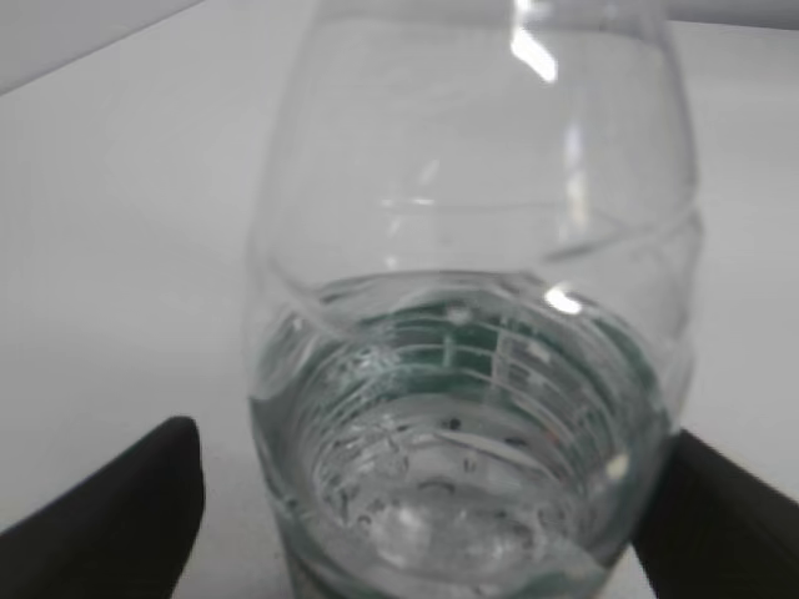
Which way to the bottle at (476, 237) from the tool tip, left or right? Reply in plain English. Pretty sure it's right.
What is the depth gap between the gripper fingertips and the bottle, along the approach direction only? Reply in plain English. Approx. 17.3 centimetres.
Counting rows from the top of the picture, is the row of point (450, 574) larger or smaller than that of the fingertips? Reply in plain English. The row number is larger for point (450, 574).
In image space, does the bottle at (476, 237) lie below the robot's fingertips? No.
